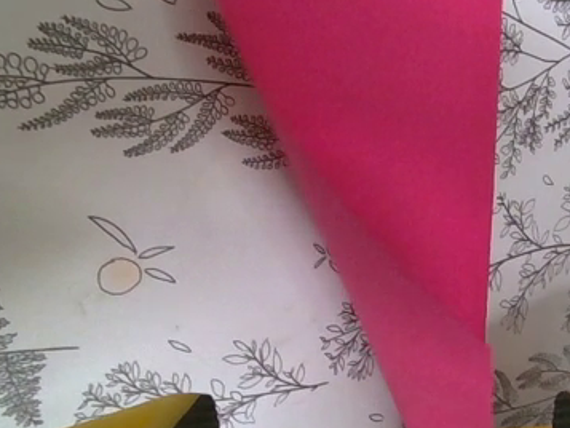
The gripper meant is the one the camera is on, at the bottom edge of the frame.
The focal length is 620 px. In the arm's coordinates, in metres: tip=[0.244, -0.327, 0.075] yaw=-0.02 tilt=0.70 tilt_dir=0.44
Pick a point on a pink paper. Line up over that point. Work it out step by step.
Pink paper: at (374, 58)
Where the gripper would land: (222, 309)
Gap right in the picture ~ 0.037 m
Gap up in the picture ~ 0.057 m
Picture right, in the arm's axes = (cos(yaw), sin(yaw)) = (cos(-0.02), sin(-0.02)) = (1.000, -0.020)
Picture up, in the arm's axes = (-sin(yaw), cos(yaw)) = (0.020, 1.000)
Move = gap right * picture right + gap up * picture up = 0.037 * (1.000, -0.020) + 0.057 * (0.020, 1.000) = (0.038, 0.056) m
New position = tip + move = (0.244, -0.327) + (0.038, 0.056) = (0.282, -0.271) m
Distance to move = sqrt(0.038**2 + 0.056**2) = 0.068 m
Lined up to begin with (within 0.02 m)? 0.068 >= 0.02, so no
